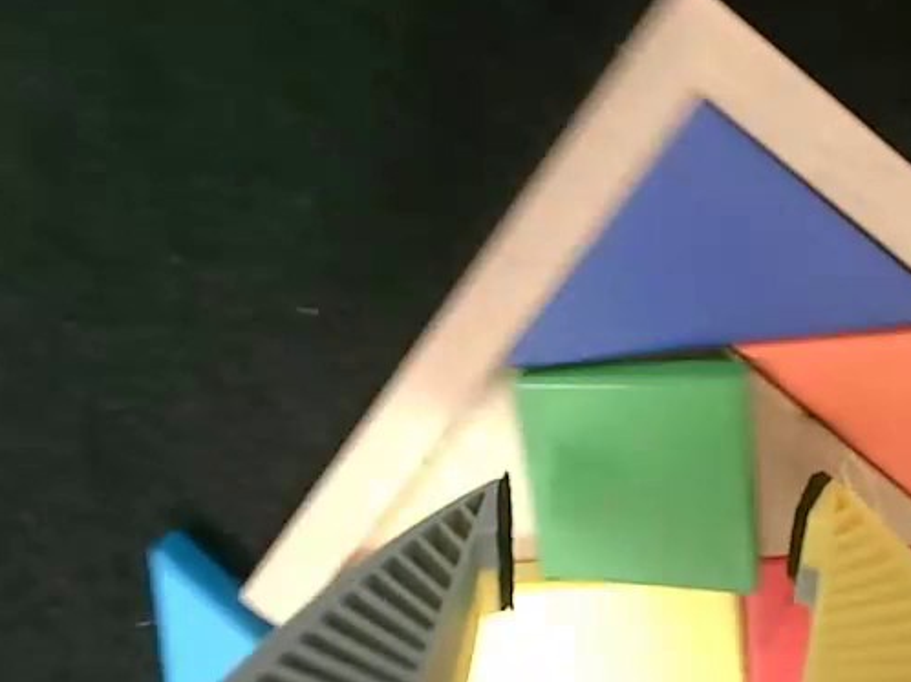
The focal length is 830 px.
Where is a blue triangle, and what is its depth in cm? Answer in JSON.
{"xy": [205, 629], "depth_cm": 14.5}
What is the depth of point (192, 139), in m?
0.13
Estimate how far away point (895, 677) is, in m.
0.09
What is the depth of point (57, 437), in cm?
14.4
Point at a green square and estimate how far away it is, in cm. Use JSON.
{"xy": [637, 447], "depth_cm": 12.0}
